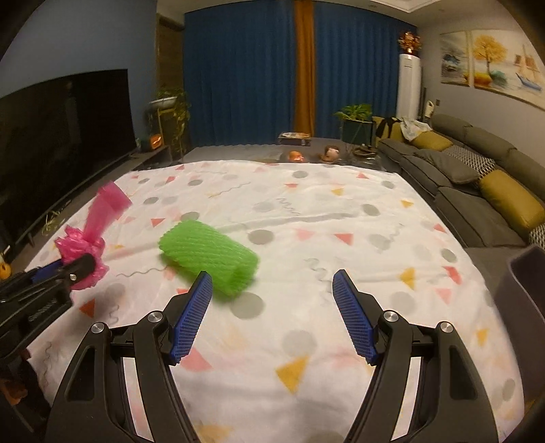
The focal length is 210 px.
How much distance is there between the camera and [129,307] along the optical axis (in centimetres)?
17.4

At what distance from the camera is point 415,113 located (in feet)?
7.307

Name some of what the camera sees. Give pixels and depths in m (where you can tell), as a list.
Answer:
- wide bench [307, 341]: 0.157 m
- green foam-net roll [208, 256]

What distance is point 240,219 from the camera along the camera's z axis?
306 millimetres

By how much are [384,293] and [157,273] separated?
0.840 feet

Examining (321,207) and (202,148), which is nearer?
(321,207)

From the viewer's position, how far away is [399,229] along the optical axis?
28.1 centimetres

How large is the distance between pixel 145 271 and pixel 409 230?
0.376 m

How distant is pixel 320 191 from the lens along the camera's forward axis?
0.377m

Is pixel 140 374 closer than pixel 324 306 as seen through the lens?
Yes

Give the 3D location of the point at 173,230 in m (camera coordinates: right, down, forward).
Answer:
(-0.121, 0.009, 0.242)

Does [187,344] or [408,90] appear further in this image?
[408,90]

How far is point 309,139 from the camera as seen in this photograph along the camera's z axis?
5.165 feet

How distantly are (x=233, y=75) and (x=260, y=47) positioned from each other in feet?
1.917

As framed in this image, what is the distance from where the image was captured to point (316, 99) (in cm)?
264.1

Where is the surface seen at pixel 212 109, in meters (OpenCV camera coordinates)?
(-0.899, -1.721, 2.782)

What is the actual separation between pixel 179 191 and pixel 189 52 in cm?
330.4

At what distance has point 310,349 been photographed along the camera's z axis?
0.493ft
